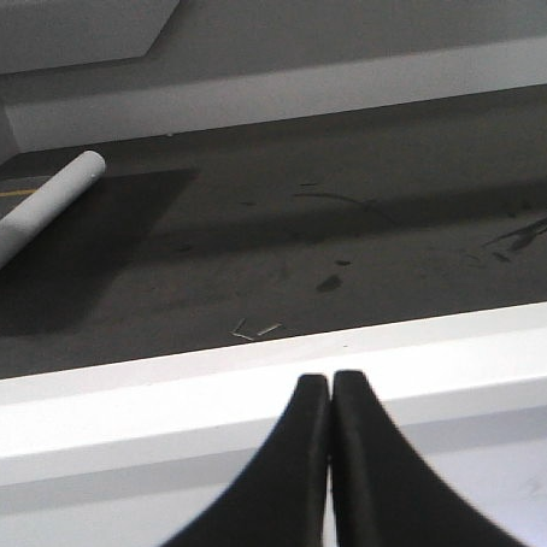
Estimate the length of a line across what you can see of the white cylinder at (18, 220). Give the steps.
Actual span ≈ 3.3 cm
Edges: (10, 211), (34, 236)
Apparent span = sqrt((34 - 10)^2 + (236 - 211)^2) = 35 px
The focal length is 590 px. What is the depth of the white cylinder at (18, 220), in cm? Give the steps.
Distance from the camera = focal length * actual span / apparent span = 590 * 3.3 / 35 = 55.6 cm
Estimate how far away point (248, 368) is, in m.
0.33
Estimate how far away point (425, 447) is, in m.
0.33
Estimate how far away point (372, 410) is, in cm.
9.9
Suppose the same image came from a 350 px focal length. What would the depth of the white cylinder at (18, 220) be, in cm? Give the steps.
Distance from the camera = focal length * actual span / apparent span = 350 * 3.3 / 35 = 33.0 cm
